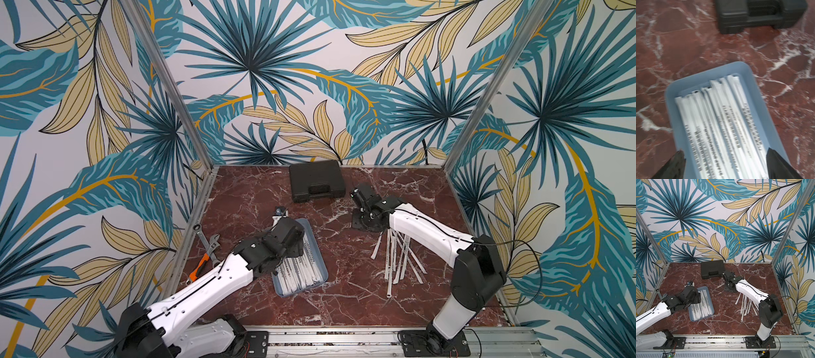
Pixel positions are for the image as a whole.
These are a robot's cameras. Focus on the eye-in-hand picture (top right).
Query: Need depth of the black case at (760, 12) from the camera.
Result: Approx. 0.289 metres.
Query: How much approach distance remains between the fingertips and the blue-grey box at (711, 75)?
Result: Approx. 0.178 metres.
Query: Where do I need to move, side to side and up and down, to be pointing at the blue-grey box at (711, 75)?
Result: Left: 0.031 metres / up: 0.008 metres.
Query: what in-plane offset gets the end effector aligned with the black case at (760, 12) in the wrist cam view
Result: Right: 0.092 metres / up: 0.137 metres.
